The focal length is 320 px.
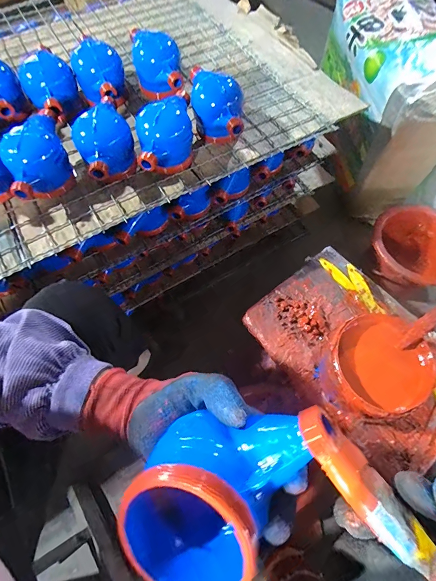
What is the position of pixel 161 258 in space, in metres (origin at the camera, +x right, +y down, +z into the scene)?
(-0.117, -0.068, 0.683)

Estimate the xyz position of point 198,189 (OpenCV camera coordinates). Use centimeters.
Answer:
(-3.2, -17.0, 53.9)

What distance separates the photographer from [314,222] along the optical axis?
3.043 feet

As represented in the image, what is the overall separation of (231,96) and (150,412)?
0.483 meters

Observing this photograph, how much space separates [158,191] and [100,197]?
8.8 cm

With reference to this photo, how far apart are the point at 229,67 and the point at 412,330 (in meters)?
0.629

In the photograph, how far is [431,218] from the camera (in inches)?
30.27

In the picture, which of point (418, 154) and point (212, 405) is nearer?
point (212, 405)

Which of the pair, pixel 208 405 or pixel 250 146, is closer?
pixel 208 405

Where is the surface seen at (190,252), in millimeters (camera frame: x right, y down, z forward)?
(-58, -83, 693)

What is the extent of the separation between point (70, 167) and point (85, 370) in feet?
1.194

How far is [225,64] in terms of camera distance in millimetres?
680

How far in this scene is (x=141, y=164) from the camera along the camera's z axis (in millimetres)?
461

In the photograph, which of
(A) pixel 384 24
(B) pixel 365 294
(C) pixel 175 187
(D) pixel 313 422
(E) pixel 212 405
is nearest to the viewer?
(D) pixel 313 422

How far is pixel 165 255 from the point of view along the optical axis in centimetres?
68.2

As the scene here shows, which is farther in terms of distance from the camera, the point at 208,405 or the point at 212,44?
the point at 212,44

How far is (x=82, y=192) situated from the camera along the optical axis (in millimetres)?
506

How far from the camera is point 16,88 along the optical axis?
1.874 ft

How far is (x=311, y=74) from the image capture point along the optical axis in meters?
0.666

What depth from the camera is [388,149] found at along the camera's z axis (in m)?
0.713

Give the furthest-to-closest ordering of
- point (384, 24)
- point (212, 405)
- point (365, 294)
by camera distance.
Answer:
point (384, 24) → point (365, 294) → point (212, 405)

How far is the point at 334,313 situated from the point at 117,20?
0.927 metres

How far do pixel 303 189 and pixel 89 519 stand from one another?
2.707 ft
